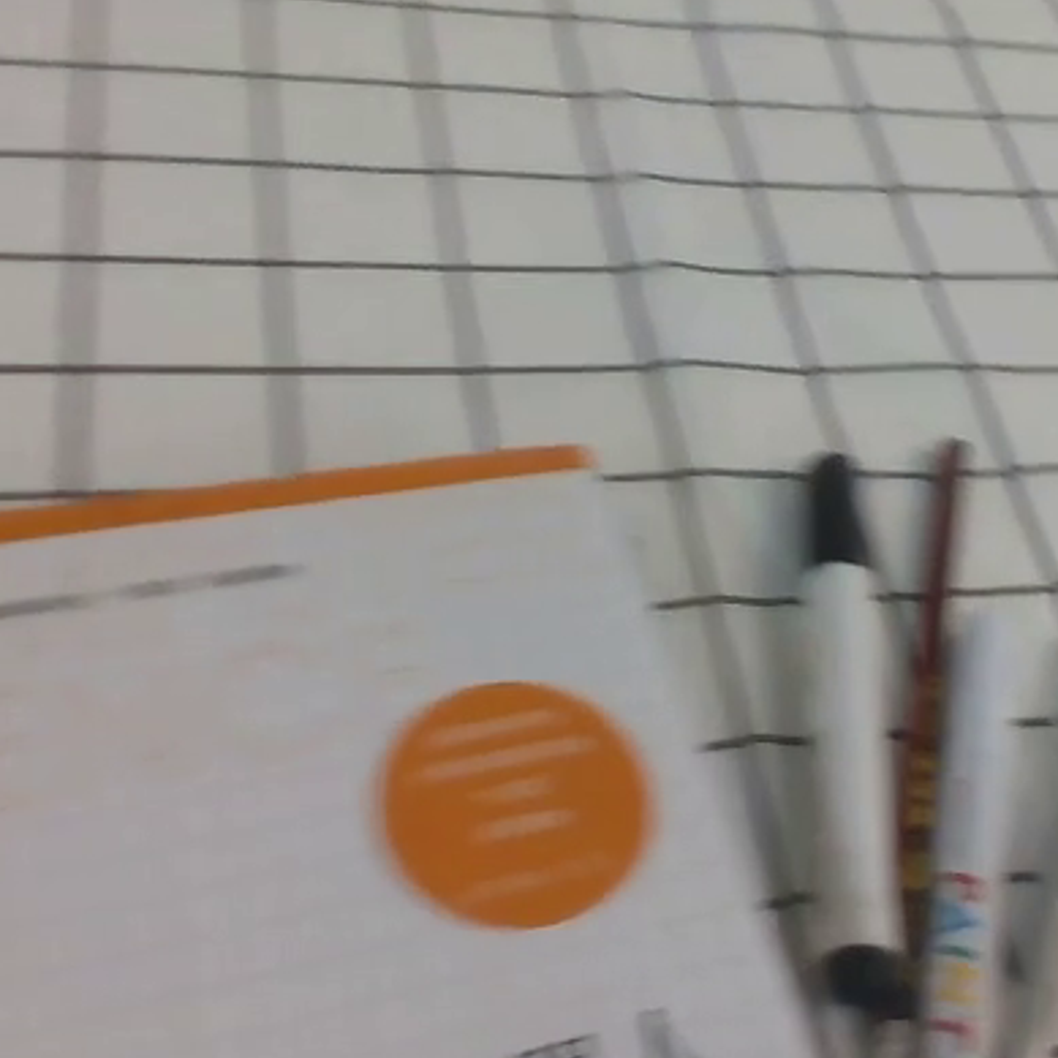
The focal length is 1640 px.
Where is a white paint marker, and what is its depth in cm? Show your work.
Location: (958, 996)
Endpoints: (930, 907), (998, 911)
Apparent span = √((998 − 930)² + (911 − 907)²) = 68 px
Physical span ≈ 1.4 cm
Depth = focal length × physical span / apparent span = 1640 × 1.4 / 68 = 33.8 cm
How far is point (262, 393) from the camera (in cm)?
40.6
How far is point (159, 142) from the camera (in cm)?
45.5
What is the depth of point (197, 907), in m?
0.271
